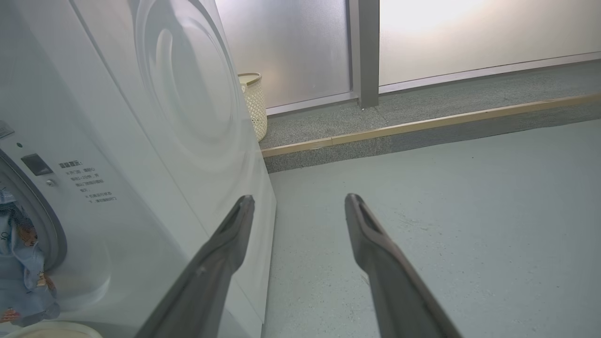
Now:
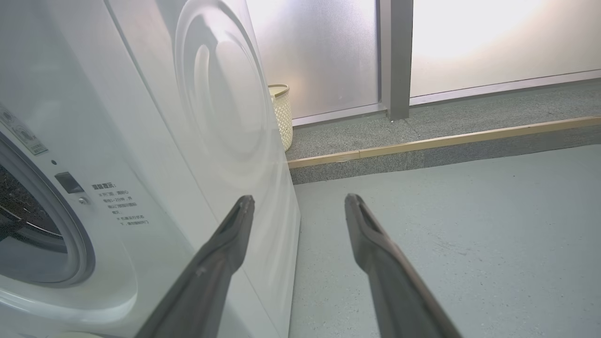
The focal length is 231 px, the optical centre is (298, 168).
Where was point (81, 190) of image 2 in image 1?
[50, 172]
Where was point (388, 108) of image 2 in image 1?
[359, 96]
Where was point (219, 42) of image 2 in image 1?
[184, 28]
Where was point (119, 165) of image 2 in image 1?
[84, 143]
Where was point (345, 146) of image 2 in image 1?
[318, 134]
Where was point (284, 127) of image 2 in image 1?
[257, 116]
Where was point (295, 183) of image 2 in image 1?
[270, 171]
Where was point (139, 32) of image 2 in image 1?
[99, 17]
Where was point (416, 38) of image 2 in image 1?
[384, 28]
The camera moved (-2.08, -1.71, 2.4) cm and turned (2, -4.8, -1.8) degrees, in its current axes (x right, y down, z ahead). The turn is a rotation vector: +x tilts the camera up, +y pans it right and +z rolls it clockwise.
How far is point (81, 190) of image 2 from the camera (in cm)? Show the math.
In image 1: (50, 172)
Lens distortion: too large to triangulate
Estimated depth ≈ 21.9 cm
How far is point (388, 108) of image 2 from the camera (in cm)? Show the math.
In image 1: (359, 96)
Lens distortion: small
Without the rotation = (359, 96) rotated by (-2, 4.8, 1.8) degrees = (382, 105)
Shift in x = 382 - 388 = -6 px, too small to triangulate
Estimated depth ≈ 105.1 cm
